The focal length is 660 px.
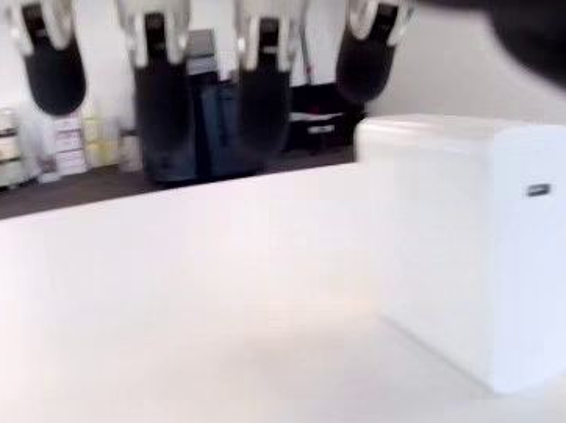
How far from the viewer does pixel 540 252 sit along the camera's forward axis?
0.140 meters

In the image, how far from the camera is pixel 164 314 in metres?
0.217

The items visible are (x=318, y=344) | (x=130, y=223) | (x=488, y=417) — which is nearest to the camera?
(x=488, y=417)

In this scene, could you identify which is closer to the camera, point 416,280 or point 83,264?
point 416,280

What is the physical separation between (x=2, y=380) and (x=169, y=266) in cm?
11.4

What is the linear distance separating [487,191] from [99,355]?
0.395 ft

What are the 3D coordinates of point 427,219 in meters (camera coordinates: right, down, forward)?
(0.037, 0.002, 0.163)

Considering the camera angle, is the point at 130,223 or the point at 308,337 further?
the point at 130,223

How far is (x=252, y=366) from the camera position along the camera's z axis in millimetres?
170

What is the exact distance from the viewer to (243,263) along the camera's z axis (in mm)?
270

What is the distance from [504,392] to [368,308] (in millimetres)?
70

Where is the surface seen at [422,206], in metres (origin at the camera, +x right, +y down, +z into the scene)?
(0.036, -0.002, 0.164)

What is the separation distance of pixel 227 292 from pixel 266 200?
0.570 ft

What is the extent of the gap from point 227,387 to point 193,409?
1.3 cm

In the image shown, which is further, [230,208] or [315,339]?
[230,208]

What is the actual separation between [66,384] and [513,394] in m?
0.117

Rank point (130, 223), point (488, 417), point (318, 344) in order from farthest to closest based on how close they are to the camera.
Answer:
1. point (130, 223)
2. point (318, 344)
3. point (488, 417)

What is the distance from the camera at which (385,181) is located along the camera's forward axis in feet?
0.598

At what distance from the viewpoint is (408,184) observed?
0.170 metres

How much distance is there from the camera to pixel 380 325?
0.191 metres

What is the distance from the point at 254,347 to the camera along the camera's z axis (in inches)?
7.21

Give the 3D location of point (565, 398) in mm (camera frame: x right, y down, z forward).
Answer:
(66, 41, 134)

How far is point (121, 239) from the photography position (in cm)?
33.4
